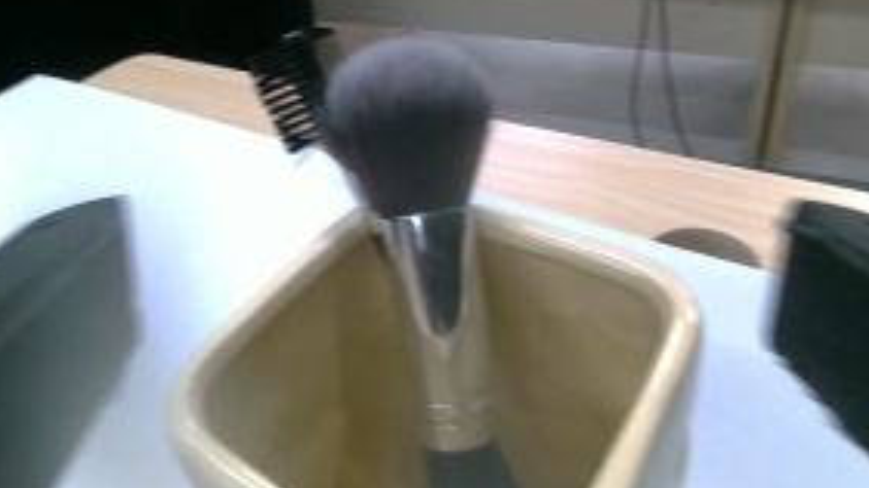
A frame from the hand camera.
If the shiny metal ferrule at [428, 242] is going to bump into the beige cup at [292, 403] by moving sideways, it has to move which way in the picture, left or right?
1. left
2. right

1

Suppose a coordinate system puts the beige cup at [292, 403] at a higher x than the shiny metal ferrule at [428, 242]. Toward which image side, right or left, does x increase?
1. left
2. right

1

